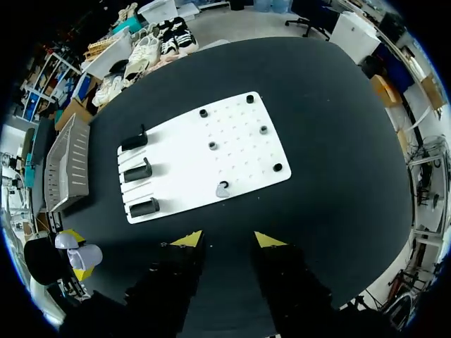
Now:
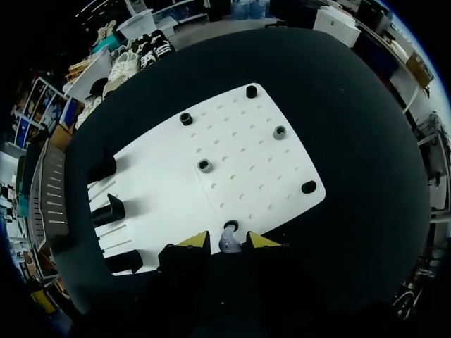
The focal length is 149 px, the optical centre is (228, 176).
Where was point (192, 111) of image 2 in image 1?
[207, 108]
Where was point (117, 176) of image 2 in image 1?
[147, 147]
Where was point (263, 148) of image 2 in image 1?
[251, 138]
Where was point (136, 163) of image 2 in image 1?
[163, 139]
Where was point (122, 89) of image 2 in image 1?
[149, 80]
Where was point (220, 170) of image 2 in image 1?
[222, 149]
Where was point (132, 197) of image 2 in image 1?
[158, 162]
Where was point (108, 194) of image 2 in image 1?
[145, 158]
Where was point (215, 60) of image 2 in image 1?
[228, 66]
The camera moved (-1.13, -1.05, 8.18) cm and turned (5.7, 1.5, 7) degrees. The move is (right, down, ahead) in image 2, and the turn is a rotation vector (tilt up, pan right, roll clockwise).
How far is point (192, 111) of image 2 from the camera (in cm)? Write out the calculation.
Match in image 1: (207, 108)
Lens distortion: too large to triangulate
Estimated depth: about 15.9 cm
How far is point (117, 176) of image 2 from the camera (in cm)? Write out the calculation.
Match in image 1: (147, 147)
Lens distortion: too large to triangulate
Estimated depth: about 15.6 cm
